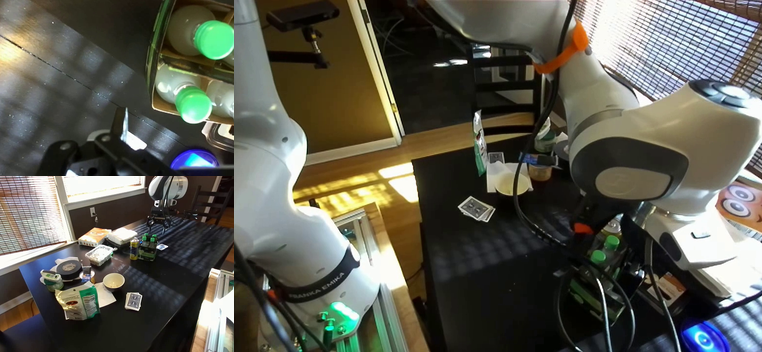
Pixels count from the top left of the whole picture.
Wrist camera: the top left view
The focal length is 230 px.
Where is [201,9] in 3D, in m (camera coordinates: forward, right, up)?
(0.205, 0.078, 0.072)

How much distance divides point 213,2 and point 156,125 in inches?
8.63

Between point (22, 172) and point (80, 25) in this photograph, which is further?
point (22, 172)

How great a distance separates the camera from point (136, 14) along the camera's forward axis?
310mm

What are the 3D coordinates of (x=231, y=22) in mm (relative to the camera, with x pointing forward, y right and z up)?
(211, 109, 64)

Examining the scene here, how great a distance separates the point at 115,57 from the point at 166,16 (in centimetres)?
12.3

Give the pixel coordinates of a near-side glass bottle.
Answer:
(193, 105)

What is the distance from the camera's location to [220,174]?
0.088 metres

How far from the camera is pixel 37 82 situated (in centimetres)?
35.3

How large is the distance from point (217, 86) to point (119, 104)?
175 mm

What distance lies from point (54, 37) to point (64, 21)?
28 mm

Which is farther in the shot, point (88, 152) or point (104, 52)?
point (104, 52)

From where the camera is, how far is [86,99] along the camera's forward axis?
1.175 feet

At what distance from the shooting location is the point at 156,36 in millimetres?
260

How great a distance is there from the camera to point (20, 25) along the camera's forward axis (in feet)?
1.071

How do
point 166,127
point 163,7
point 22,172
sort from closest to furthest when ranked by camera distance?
1. point 163,7
2. point 166,127
3. point 22,172

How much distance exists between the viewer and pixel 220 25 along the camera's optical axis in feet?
0.499

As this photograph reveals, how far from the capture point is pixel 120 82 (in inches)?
13.60
